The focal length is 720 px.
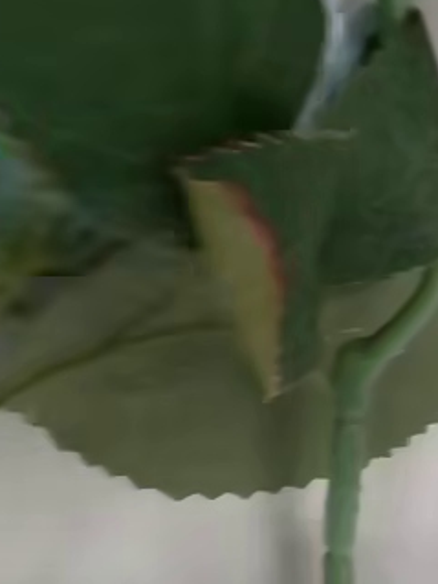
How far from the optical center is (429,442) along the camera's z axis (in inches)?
5.79

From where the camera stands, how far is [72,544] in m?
0.16

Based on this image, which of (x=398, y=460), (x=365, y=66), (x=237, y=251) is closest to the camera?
(x=237, y=251)

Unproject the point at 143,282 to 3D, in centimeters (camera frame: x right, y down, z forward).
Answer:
(-1.3, -0.2, 12.9)

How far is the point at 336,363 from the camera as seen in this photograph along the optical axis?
13.3 cm

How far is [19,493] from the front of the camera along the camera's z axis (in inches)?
6.24

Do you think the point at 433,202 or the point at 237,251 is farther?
the point at 433,202

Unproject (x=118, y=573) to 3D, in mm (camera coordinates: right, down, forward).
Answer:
(-23, 64, 163)

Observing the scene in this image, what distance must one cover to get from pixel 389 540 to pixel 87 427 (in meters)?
0.07

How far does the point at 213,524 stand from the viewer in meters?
0.16

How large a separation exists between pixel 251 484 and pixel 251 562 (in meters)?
0.02

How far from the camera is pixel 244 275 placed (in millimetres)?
69

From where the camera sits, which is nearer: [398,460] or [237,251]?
[237,251]

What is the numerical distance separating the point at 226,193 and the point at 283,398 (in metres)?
0.09

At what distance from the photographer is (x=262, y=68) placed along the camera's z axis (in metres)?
0.07

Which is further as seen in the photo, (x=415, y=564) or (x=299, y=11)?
(x=415, y=564)

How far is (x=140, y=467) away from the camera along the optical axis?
0.504 feet

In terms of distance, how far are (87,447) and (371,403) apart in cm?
6.0

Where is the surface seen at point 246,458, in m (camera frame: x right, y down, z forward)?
(0.006, 0.035, 0.151)

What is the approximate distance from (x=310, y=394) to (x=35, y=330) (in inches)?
2.19

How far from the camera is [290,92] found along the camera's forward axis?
7.6 centimetres

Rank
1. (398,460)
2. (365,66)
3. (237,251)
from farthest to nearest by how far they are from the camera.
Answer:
(398,460) > (365,66) > (237,251)

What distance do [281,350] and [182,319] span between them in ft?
0.21
